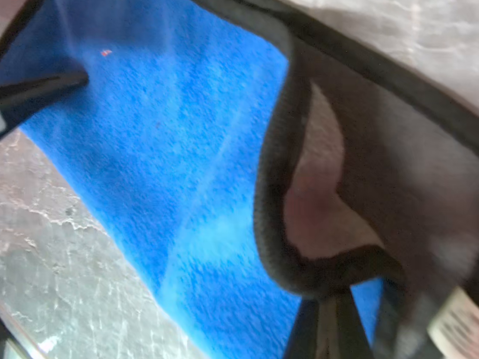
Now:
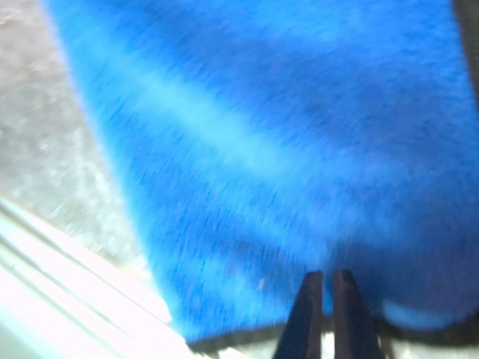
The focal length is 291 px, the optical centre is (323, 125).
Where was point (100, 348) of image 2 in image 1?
out of view
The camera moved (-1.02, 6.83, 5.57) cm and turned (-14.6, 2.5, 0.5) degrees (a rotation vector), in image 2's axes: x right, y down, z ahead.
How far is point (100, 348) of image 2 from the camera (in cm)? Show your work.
Same point in image 1: out of view, so can't triangulate
Estimated depth ≈ 19.2 cm
